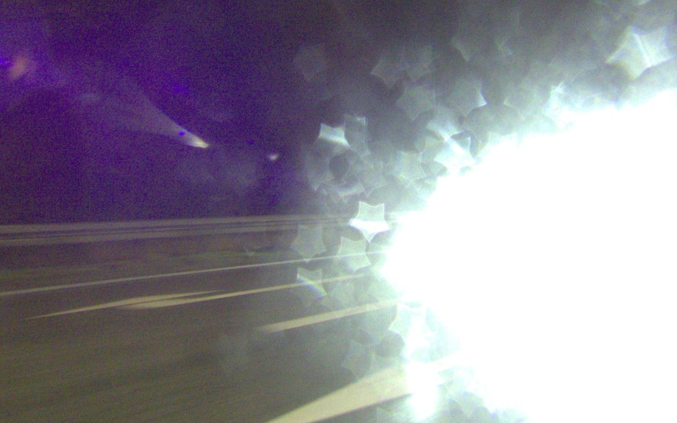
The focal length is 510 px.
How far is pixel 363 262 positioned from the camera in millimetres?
9815

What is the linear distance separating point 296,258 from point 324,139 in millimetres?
9515

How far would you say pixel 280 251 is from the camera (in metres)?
10.2

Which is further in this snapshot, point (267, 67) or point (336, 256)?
point (267, 67)

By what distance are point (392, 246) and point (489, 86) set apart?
14.4 meters

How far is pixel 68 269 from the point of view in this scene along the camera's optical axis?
291 inches

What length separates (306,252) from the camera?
10.4 meters

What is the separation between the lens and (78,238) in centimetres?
756

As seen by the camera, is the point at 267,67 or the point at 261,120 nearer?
the point at 267,67

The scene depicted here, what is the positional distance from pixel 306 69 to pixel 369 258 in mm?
7068

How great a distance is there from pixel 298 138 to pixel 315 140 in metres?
0.98

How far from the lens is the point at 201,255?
910 cm

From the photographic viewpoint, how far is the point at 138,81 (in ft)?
54.9

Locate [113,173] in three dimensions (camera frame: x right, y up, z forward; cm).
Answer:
(-555, 89, 1232)

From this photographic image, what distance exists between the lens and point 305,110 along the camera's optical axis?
17106 mm

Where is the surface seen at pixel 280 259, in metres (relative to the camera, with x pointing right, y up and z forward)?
(-1.09, -0.86, 9.57)

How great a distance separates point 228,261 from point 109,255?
2095mm

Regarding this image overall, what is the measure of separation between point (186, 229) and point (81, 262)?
71.2 inches

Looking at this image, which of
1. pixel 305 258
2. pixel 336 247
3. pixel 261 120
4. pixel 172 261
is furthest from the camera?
pixel 261 120

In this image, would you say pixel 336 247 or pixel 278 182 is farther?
pixel 278 182

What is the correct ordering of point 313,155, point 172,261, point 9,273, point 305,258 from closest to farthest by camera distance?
point 9,273
point 172,261
point 305,258
point 313,155

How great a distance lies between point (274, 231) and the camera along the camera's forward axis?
38.4ft

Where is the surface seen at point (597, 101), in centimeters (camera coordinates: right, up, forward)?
(2159, 886, 4375)
